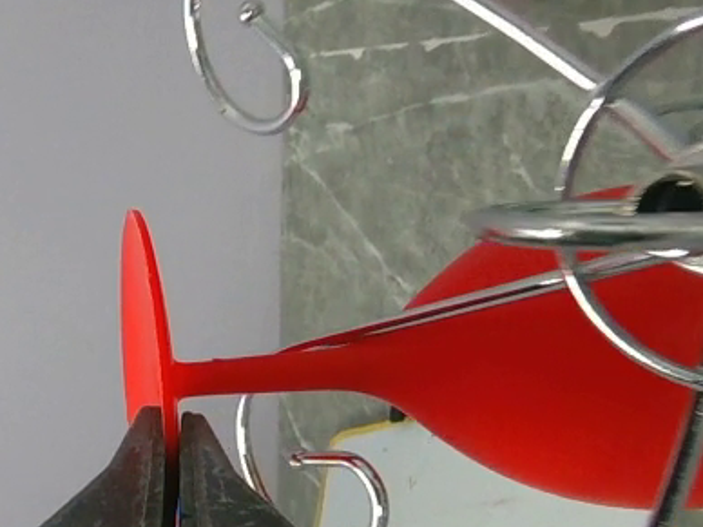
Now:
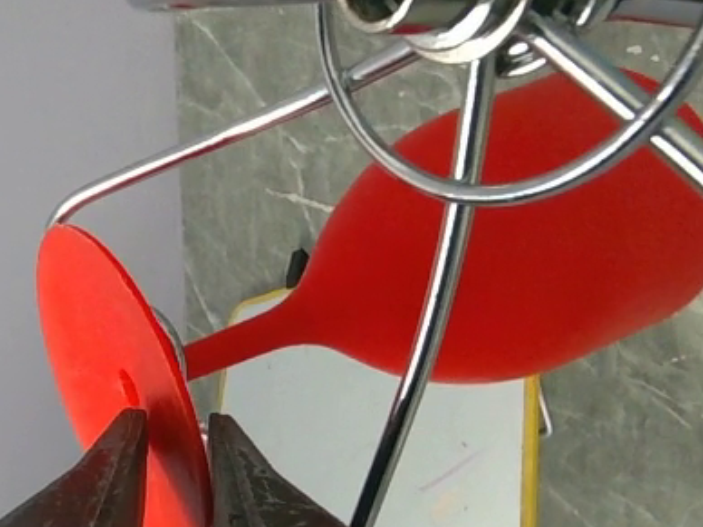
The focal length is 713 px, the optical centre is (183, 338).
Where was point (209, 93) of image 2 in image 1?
[314, 230]
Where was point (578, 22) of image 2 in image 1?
moved
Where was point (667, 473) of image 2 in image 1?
out of view
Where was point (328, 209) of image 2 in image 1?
hidden
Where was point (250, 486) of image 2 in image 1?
on the gripper
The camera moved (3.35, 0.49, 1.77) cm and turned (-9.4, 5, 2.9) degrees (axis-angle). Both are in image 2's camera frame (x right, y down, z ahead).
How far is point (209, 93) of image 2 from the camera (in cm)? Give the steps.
In image 1: (314, 230)
Lens distortion: small
Corrected for the turn = (314, 230) rotated by (9.4, -5, -2.9) degrees = (246, 103)
Parallax in x = 246 - 209 = 37 px
Pixels from centre = 246 - 183 = 63 px
Depth = (focal length * move right - pixels from centre * move ahead) / parallax = (713 * 3.35 - 63 * 1.77) / 37 = (2388.55 - 111.51) / 37 = 2277.04 / 37 = 61.5 cm
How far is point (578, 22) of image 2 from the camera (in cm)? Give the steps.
In image 1: it moved, so can't triangulate
Depth: about 8.7 cm
